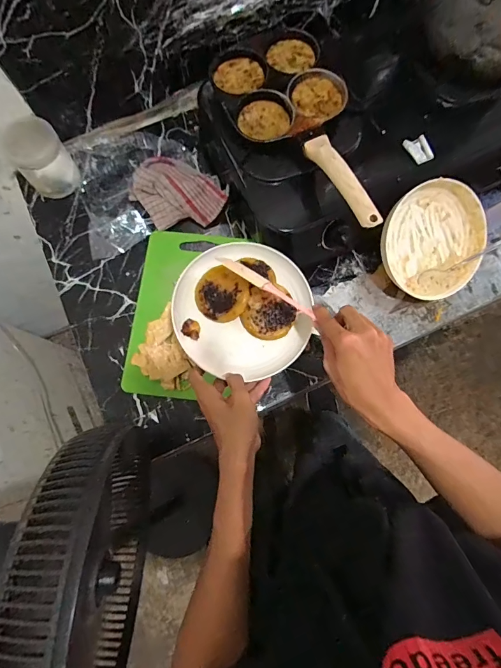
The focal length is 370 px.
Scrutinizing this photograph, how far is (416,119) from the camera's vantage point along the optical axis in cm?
68.3

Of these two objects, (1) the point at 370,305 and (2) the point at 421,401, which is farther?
(2) the point at 421,401

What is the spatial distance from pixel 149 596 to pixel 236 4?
151.4cm

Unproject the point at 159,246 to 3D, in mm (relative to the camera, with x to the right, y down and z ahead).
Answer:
(-164, -158, 676)

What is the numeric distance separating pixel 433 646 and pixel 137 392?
51.1cm

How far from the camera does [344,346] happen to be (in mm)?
398

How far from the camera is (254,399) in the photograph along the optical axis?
0.489 meters

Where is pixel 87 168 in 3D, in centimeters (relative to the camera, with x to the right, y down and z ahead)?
(-29.6, -30.0, 68.0)

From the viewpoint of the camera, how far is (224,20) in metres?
0.603

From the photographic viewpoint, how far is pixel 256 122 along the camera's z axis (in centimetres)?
56.7

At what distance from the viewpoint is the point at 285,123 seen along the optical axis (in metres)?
0.566

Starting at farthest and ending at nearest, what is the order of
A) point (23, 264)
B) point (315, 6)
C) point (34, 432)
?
1. point (23, 264)
2. point (34, 432)
3. point (315, 6)

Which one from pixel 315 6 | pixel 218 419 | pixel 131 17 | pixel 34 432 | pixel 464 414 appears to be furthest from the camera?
pixel 464 414

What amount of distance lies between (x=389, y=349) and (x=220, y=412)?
0.660 ft

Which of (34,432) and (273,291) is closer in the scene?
(273,291)

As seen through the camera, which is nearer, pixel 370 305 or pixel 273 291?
pixel 273 291

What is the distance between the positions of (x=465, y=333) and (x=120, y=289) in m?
1.301

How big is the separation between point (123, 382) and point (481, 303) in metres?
0.626

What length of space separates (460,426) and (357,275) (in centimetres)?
99.2

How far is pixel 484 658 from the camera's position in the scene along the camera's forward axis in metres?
0.189

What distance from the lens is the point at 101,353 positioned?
0.639 meters

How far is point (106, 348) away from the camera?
2.104 ft

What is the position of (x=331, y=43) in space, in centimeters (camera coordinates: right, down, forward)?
(15.4, -55.2, 71.2)
